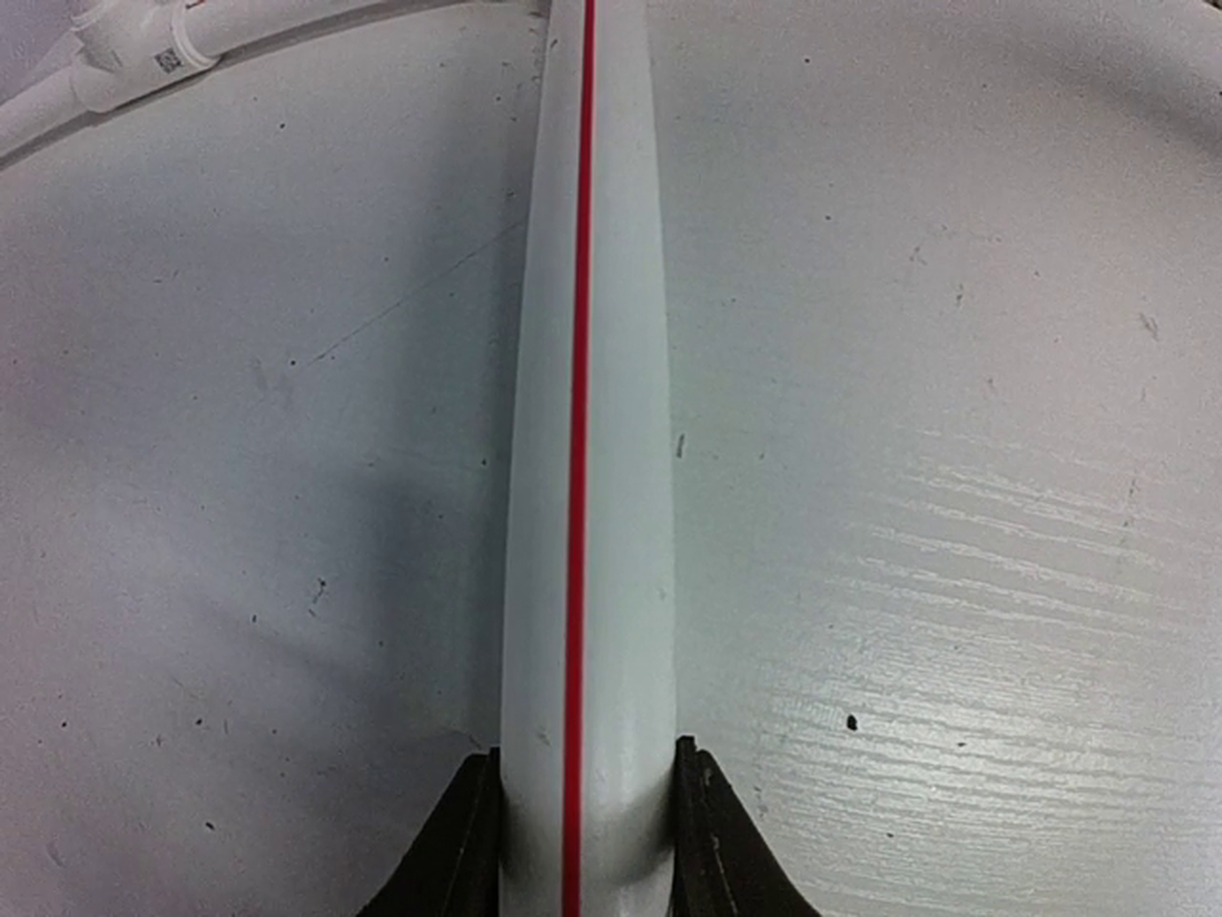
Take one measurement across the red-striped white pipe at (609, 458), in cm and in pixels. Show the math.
Actual size ≈ 2.7 cm
Edge pixels: (513, 457), (669, 459)
Apparent size = √((669 − 513)² + (459 − 457)²) = 156 px
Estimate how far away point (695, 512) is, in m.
0.109
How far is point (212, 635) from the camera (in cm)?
11.4
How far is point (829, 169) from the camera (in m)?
0.132
